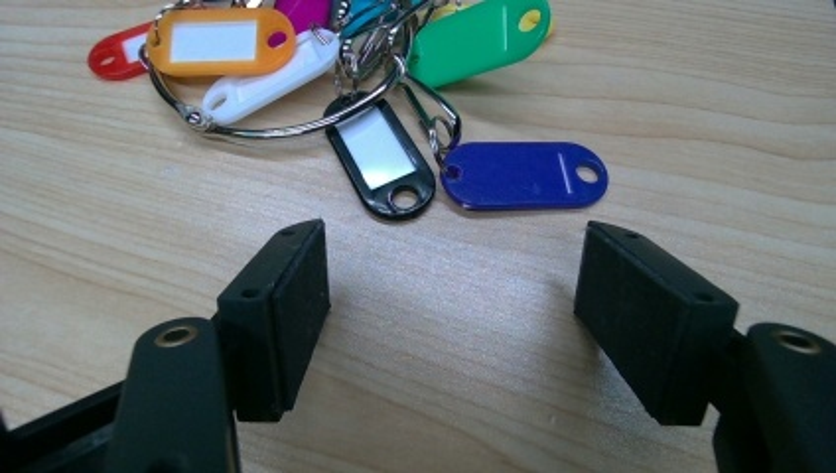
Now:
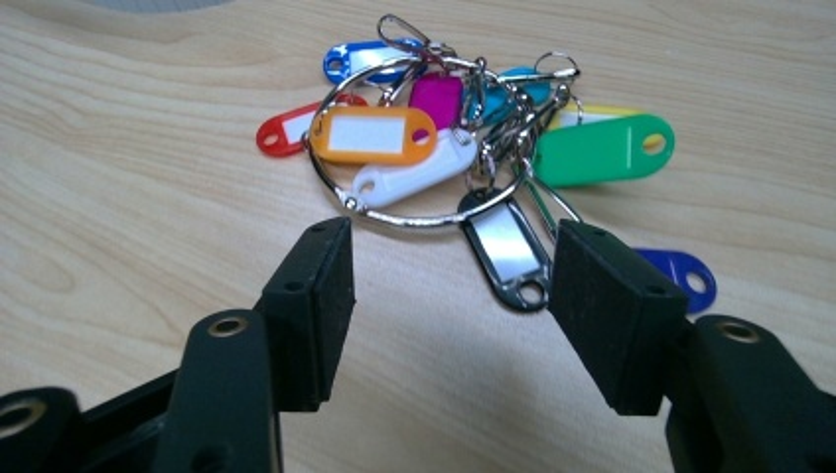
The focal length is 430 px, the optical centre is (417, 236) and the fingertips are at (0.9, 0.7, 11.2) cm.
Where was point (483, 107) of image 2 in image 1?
[349, 5]
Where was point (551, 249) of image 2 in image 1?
[428, 153]
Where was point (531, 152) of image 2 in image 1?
[404, 50]
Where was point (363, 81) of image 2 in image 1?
out of view
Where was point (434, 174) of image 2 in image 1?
[292, 79]
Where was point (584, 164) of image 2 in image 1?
[461, 56]
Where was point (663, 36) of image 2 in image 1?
out of view
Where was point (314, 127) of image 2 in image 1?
[151, 37]
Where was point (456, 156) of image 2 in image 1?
[316, 58]
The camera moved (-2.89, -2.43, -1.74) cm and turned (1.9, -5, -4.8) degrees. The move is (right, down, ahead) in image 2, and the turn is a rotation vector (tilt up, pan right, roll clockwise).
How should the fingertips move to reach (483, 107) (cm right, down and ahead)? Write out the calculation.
Same point in image 1: (349, 5)
Lens distortion: small
Corrected for the turn = (349, 5) rotated by (-1.9, 5, 4.8) degrees = (406, 22)
Shift in y = 22 − 107 = -85 px
Pixels from centre = 22 − 236 = -214 px
Depth = (focal length × move down − pixels from centre × move ahead) ÷ shift = (430 × (-2.43) − (-214) × (-1.74)) ÷ (-85) = (-1044.9 − 372.36) ÷ (-85) = -1417.26 ÷ (-85) = 16.7 cm
Right of the camera = (x − centre x) × depth ÷ focal length = (483 − 417) × 16.7 ÷ 430 = 2.6 cm
Down from the camera = (y − centre y) × depth ÷ focal length = (107 − 236) × 16.7 ÷ 430 = -5.0 cm
From the fingertips = (right, down, depth) − fingertips = (2.6, -5.0, 16.7) − (0.9, 0.7, 11.2) = (1.7, -5.7, 5.5) cm
Between the fingers? no
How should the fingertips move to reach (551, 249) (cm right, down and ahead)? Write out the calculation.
Same point in image 1: (428, 153)
Lens distortion: small
Corrected for the turn = (428, 153) rotated by (-1.9, 5, 4.8) degrees = (472, 170)
Shift in x = 472 − 551 = -79 px
Pixels from centre = 472 − 417 = 55 px
Depth = (focal length × move right − pixels from centre × move ahead) ÷ shift = (430 × (-2.89) − 55 × (-1.74)) ÷ (-79) = (-1242.7 − (-95.7)) ÷ (-79) = -1147 ÷ (-79) = 14.5 cm
Right of the camera = (x − centre x) × depth ÷ focal length = (551 − 417) × 14.5 ÷ 430 = 4.5 cm
Down from the camera = (y − centre y) × depth ÷ focal length = (249 − 236) × 14.5 ÷ 430 = 0.4 cm
From the fingertips = (right, down, depth) − fingertips = (4.5, 0.4, 14.5) − (0.9, 0.7, 11.2) = (3.6, -0.3, 3.3) cm
Between the fingers? no
